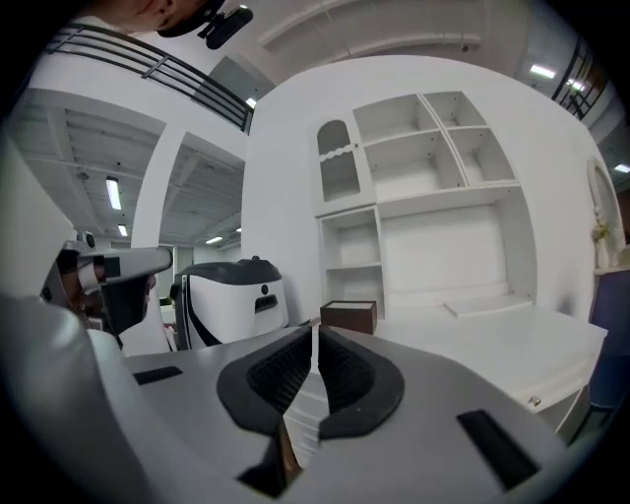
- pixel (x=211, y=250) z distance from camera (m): 5.84
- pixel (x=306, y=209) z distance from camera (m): 1.01
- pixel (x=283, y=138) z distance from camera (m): 1.21
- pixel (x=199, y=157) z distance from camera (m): 1.28
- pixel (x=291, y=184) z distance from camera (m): 1.10
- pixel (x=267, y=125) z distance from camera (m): 1.39
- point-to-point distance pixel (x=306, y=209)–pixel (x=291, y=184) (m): 0.27
